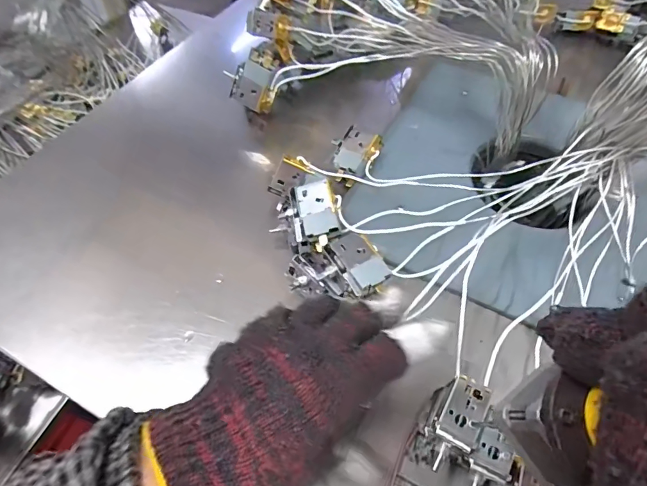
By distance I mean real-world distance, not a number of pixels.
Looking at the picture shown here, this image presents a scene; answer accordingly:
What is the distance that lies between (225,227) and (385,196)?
0.265 meters

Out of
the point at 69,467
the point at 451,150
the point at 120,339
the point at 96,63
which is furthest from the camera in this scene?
the point at 96,63

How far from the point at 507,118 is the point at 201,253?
1.357 feet

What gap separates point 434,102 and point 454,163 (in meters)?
0.106

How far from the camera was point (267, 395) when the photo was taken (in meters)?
0.225

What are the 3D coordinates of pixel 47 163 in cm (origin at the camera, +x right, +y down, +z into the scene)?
(-28.2, -8.1, 43.5)

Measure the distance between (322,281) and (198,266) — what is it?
0.983 feet

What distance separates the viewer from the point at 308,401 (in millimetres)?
222

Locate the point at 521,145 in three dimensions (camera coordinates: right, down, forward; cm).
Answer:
(22.2, -10.9, 47.7)

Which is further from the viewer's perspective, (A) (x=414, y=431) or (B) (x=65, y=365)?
(B) (x=65, y=365)

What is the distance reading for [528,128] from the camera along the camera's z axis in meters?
0.485

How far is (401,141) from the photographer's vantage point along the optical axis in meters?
0.485

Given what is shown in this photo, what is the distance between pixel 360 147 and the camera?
1.448 ft

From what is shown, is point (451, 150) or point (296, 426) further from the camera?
point (451, 150)

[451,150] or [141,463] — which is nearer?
[141,463]

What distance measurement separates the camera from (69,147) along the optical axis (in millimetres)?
450

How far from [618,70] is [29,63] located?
866 millimetres

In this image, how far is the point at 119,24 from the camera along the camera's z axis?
1.187 metres

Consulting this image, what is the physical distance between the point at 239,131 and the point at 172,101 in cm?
10.3

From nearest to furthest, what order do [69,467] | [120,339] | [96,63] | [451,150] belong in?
[69,467], [451,150], [120,339], [96,63]

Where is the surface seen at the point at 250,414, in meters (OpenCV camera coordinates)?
(-0.038, 0.088, 0.219)

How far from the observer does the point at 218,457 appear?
0.210 m

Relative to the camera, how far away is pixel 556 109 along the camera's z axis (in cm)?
50.2
